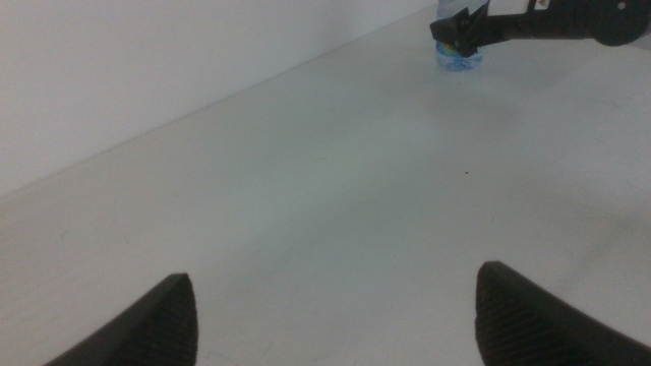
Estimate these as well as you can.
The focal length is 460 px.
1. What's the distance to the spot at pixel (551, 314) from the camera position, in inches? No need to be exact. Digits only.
3
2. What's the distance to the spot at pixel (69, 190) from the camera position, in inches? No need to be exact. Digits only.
22
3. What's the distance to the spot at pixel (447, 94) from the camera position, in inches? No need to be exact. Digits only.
24
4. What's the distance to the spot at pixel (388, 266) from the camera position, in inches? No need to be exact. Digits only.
16
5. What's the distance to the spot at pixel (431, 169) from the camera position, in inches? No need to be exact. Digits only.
19
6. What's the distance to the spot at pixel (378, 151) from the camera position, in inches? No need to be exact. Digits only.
21
